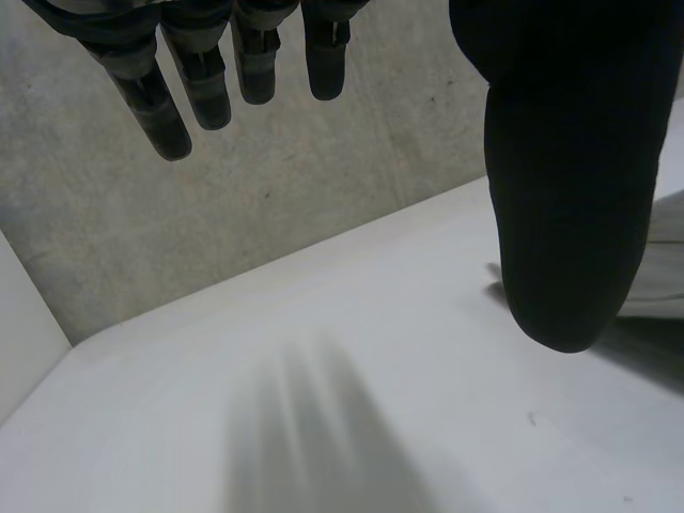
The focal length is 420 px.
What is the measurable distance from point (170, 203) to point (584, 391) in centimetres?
58.1

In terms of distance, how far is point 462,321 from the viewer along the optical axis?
1.017 ft

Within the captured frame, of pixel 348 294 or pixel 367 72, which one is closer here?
pixel 348 294

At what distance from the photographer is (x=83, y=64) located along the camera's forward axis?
55.9 centimetres

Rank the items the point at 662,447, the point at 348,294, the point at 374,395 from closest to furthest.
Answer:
the point at 662,447, the point at 374,395, the point at 348,294

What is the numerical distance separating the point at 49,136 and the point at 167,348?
1.152 feet

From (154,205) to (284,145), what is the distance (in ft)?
0.701

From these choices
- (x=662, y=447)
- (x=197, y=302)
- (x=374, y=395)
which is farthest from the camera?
(x=197, y=302)

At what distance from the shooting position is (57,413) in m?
0.417

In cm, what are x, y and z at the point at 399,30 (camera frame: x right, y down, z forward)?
(8.7, -35.5, 64.4)

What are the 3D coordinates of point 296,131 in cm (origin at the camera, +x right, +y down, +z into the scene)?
(-7.1, -19.7, 64.3)

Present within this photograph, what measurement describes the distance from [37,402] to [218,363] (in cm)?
24.5

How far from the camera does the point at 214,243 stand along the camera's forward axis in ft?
2.132

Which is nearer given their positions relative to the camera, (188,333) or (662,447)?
(662,447)

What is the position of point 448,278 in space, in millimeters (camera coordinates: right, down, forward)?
(98, 17, 390)

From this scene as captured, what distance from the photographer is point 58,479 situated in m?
0.304

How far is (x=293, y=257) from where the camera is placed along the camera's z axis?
65.8cm

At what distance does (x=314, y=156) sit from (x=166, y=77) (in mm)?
236

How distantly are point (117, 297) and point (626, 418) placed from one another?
2.132 ft

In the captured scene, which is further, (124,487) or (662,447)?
(124,487)

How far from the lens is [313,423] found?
0.258 m

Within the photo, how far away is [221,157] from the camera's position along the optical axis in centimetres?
62.6

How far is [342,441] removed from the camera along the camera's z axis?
0.235m
